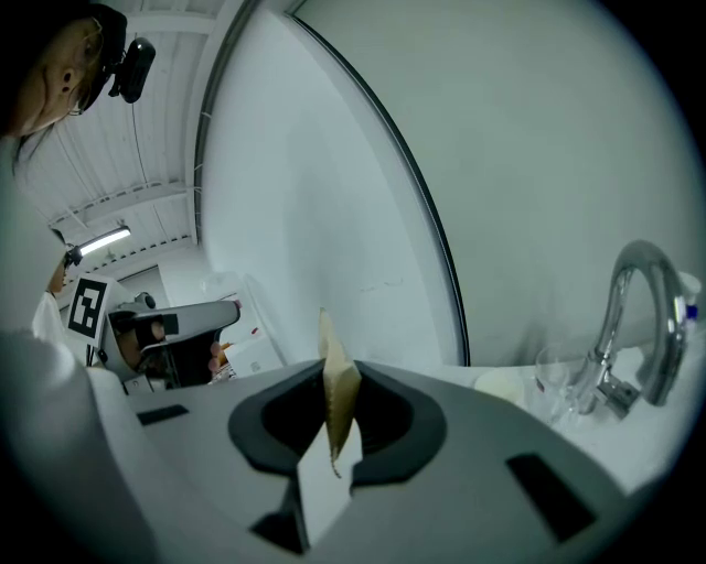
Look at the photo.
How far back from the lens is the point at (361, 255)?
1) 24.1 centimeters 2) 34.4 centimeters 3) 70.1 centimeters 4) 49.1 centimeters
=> 2
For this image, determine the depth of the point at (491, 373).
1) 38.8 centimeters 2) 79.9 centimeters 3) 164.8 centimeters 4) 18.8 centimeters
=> 4
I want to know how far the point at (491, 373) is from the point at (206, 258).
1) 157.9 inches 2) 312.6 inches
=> 1
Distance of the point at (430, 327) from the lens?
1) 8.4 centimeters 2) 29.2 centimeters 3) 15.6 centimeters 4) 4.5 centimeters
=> 2
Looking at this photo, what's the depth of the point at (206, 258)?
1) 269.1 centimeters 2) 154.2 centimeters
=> 1
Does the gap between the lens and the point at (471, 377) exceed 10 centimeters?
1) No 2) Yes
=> 2
